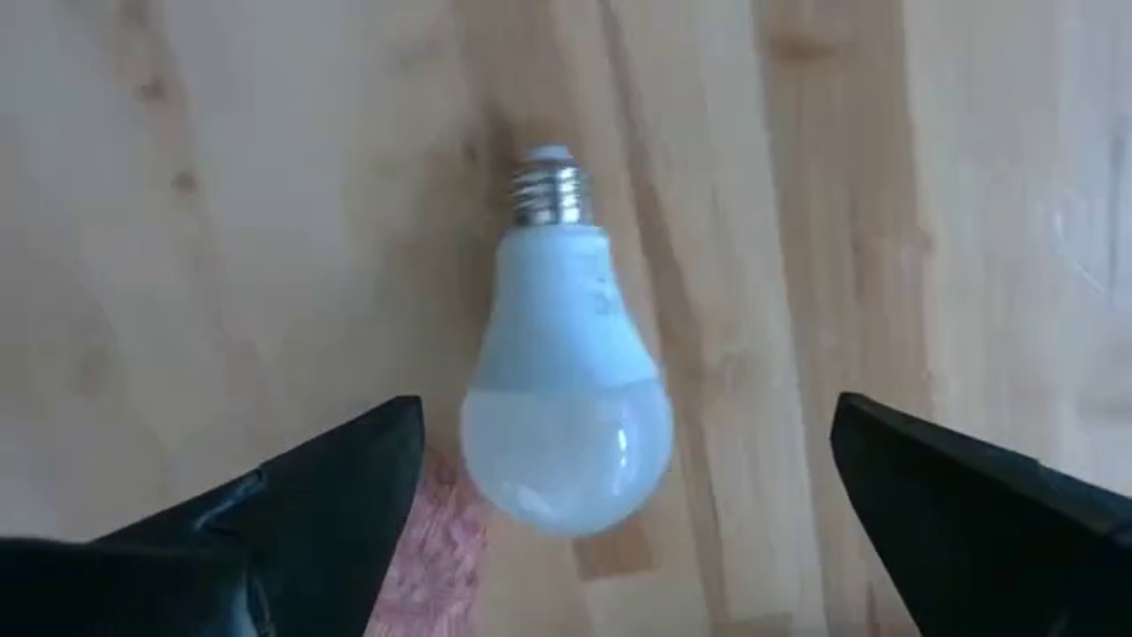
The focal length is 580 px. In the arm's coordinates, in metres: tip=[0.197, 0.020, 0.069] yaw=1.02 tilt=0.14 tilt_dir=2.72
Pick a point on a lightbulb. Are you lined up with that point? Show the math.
Lightbulb: pixel (566, 374)
Where the gripper would land: (620, 359)
Error right in the picture ≈ -0.014 m
Error up in the picture ≈ -0.003 m
Picture right, in the arm's axes = (cos(yaw), sin(yaw)) = (cos(1.02), sin(1.02)) = (0.523, 0.852)
Picture up, in the arm's axes = (-sin(yaw), cos(yaw)) = (-0.852, 0.523)
Move = error right × picture right + error up × picture up = -0.014 × (0.523, 0.852) + (-0.003) × (-0.852, 0.523) = (-0.005, -0.013) m
New position = tip + move = (0.197, 0.020) + (-0.005, -0.013) = (0.192, 0.007) m
Length of the move = √((-0.005)² + (-0.013)²) = 0.014 m
Lined up (within 0.02 m)? 0.014 < 0.02, so yes
